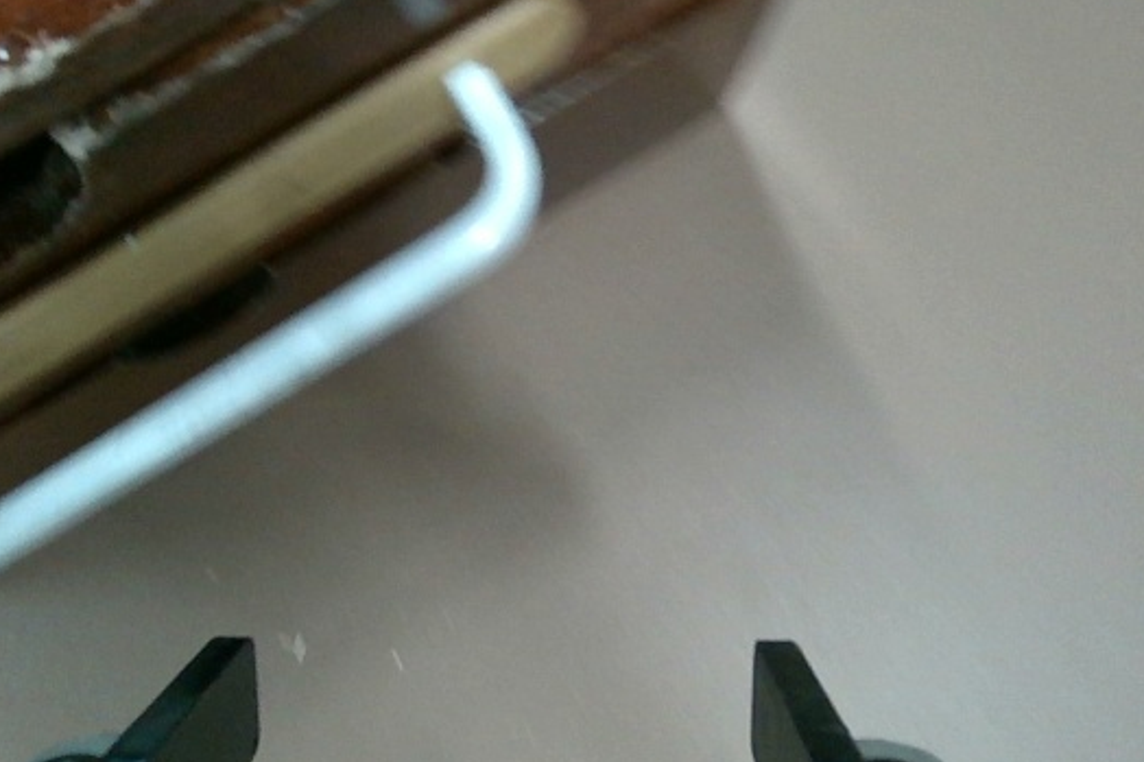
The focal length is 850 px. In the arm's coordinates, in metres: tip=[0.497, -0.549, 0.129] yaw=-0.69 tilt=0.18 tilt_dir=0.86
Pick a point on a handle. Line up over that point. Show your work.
Handle: pixel (474, 241)
Going straight down, the gripper lands at: (527, 578)
Gap right in the picture ≈ -0.003 m
Gap up in the picture ≈ 0.082 m
Picture right, in the arm's axes = (cos(yaw), sin(yaw)) = (cos(-0.69), sin(-0.69)) = (0.771, -0.637)
Picture up, in the arm's axes = (-sin(yaw), cos(yaw)) = (0.637, 0.771)
Move = gap right × picture right + gap up × picture up = -0.003 × (0.771, -0.637) + 0.082 × (0.637, 0.771) = (0.050, 0.065) m
Goal = tip + move = (0.497, -0.549) + (0.050, 0.065) = (0.547, -0.484) m
Length of the move = √(0.050² + 0.065²) = 0.082 m
Lined up before moving (within 0.02 m)? 0.082 ≥ 0.02, so no
